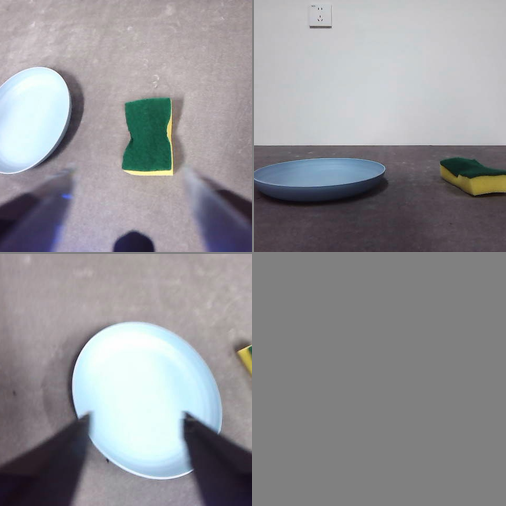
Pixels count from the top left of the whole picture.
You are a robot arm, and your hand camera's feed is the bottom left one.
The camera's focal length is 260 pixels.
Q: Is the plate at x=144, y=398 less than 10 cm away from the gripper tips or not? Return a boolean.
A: false
